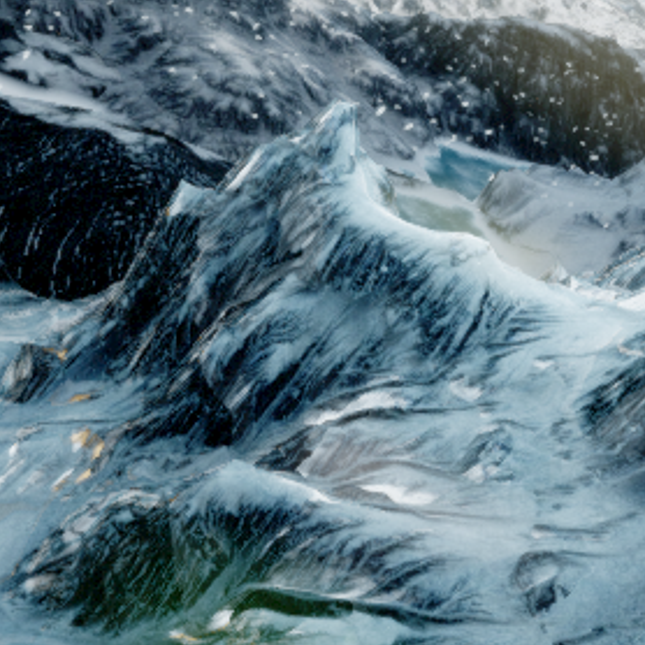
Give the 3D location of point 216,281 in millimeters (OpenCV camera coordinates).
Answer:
(-502, -201, 3940)

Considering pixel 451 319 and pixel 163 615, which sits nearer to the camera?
pixel 163 615

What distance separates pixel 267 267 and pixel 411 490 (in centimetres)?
160

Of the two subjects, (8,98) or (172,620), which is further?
(8,98)

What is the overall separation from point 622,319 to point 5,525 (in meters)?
2.87

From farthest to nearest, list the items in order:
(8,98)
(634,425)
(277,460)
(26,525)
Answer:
(8,98) > (26,525) > (277,460) > (634,425)

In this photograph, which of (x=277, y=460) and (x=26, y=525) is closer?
(x=277, y=460)

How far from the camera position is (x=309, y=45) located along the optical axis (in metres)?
15.8

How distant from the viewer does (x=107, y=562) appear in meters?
2.85

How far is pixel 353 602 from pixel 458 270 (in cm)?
167

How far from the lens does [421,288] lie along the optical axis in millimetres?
3394

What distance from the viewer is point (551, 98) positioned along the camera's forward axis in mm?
18598

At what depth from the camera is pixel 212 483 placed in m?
2.71

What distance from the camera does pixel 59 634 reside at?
112 inches

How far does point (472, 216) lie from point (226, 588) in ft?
39.0

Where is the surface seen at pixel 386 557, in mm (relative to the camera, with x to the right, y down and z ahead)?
(224, 784, 2441)

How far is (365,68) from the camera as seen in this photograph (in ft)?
52.9

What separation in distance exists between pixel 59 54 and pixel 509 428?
36.8 ft

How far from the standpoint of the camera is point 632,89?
2024cm

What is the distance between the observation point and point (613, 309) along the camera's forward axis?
3298mm

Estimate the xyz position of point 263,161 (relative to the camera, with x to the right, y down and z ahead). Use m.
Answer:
(-0.28, -0.85, 4.10)

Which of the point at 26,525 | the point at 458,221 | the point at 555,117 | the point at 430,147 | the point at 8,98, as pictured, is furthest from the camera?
the point at 555,117

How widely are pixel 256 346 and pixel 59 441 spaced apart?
3.64 ft
